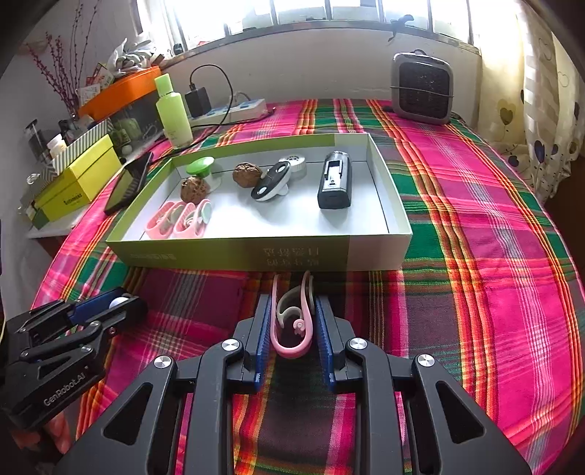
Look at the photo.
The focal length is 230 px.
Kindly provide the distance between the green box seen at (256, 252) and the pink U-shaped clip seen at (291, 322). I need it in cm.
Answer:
5
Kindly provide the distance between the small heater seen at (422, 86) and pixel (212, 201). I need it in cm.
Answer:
38
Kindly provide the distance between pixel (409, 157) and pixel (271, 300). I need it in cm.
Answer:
23
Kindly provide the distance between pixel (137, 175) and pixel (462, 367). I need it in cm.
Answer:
45
